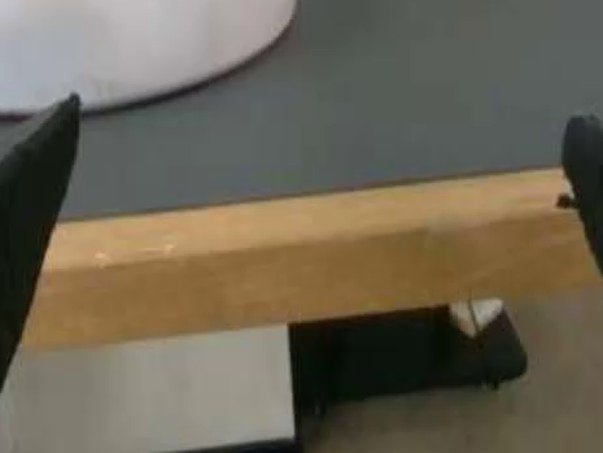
- Please tell me the depth of the spot at pixel (585, 366) as seen from the camera. [centimeters] Leave out the unit.
= 129.7
- What depth does the camera see the spot at pixel (315, 343) at (centimeters)? Leave out the unit.
= 126.4
- Out of the spot at pixel (470, 322) and the spot at pixel (78, 178), which one is the farther away?
= spot at pixel (470, 322)
- Say the depth of the spot at pixel (387, 247). [centimeters] Leave out the unit.
= 18.2
